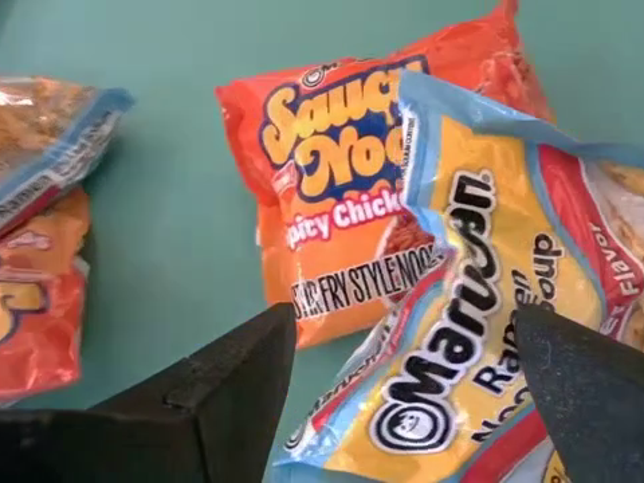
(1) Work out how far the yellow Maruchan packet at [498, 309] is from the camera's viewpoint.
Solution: Estimated at 11.1 centimeters.
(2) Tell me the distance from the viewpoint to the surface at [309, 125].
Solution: Approximately 17.3 centimeters.
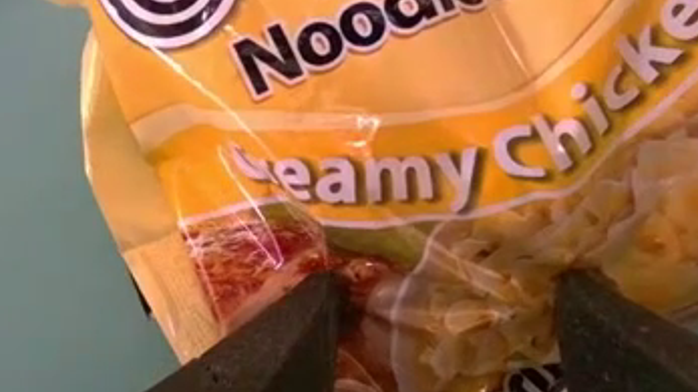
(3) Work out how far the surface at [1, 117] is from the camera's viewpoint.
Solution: Estimated at 16.4 centimeters.
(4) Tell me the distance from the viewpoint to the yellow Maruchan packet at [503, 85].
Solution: Approximately 8.7 centimeters.
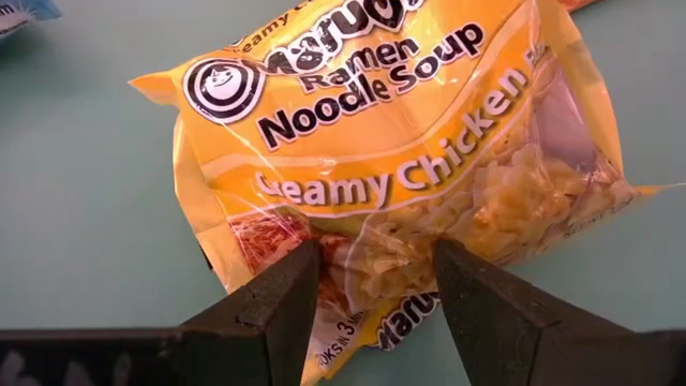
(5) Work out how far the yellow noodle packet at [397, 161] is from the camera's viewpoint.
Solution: Estimated at 8.8 centimeters.
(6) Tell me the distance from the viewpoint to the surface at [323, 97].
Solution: Approximately 8.7 centimeters.
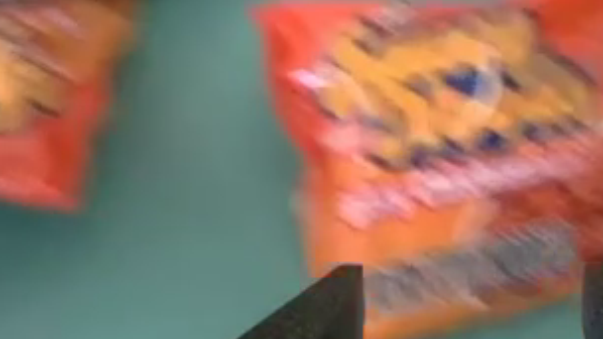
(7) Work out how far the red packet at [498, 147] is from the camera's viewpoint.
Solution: Estimated at 19.2 centimeters.
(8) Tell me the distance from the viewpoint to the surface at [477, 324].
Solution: Approximately 20.8 centimeters.
